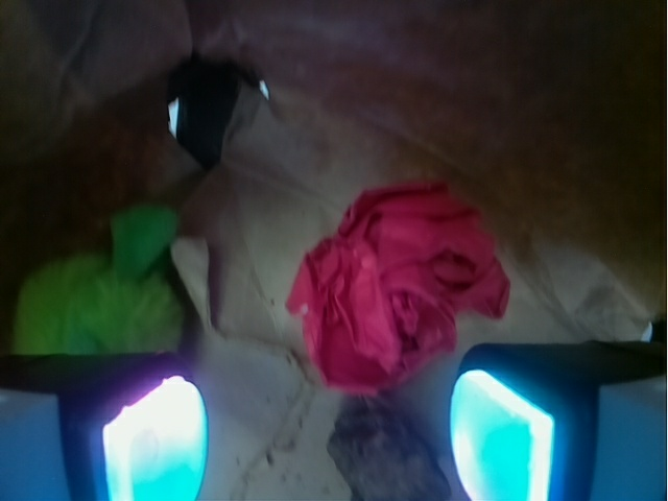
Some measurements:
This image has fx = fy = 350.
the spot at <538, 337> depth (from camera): 114 mm
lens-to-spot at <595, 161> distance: 77 mm
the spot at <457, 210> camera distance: 83 mm
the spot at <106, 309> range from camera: 81 mm
